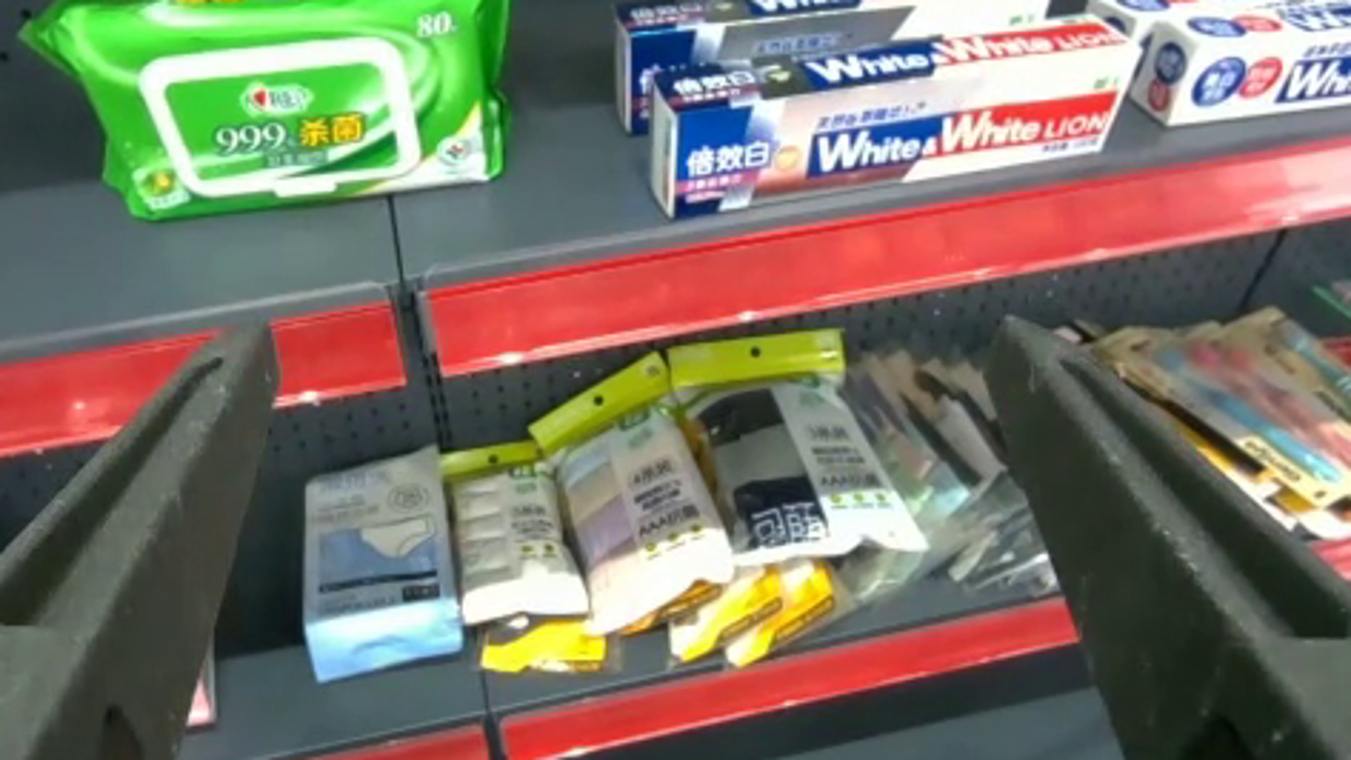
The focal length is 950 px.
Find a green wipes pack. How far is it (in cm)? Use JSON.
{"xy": [287, 75], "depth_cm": 41.6}
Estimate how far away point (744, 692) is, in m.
0.714
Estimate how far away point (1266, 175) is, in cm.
46.0
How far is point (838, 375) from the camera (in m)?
0.831
